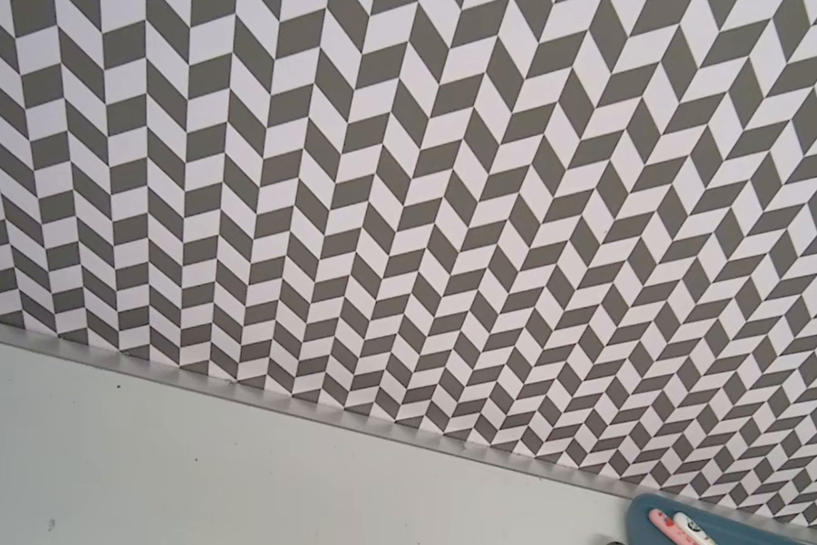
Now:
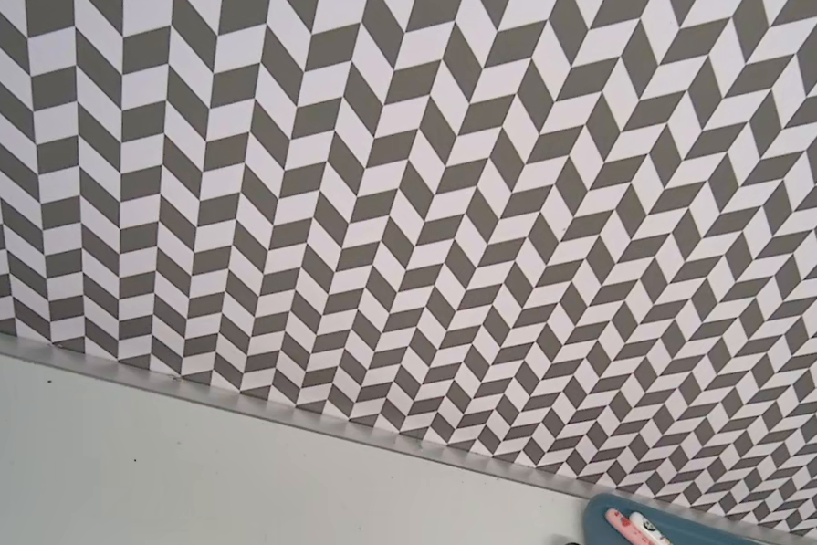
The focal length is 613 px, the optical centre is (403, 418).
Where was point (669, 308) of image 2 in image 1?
[712, 307]
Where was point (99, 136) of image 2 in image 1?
[166, 157]
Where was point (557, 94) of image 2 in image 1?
[597, 100]
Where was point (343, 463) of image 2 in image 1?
[391, 463]
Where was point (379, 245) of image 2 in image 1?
[424, 251]
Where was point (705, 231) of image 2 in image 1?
[748, 230]
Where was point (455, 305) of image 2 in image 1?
[498, 308]
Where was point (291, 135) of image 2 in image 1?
[342, 150]
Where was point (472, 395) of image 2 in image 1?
[515, 396]
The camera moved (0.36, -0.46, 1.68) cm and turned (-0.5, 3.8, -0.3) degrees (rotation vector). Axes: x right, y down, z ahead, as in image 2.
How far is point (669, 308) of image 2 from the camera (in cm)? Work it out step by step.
Match in image 1: (712, 307)
Lens distortion: small
Corrected for the turn = (712, 307) rotated by (0.5, -3.8, 0.3) degrees = (664, 306)
Disparity in x = 664 − 669 = -5 px, too small to triangulate
Estimated depth ≈ 50.1 cm
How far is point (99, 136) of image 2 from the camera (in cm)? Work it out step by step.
Match in image 1: (166, 157)
Lens distortion: small, but non-square pixels can throw off triangulation
Estimated depth ≈ 38.8 cm
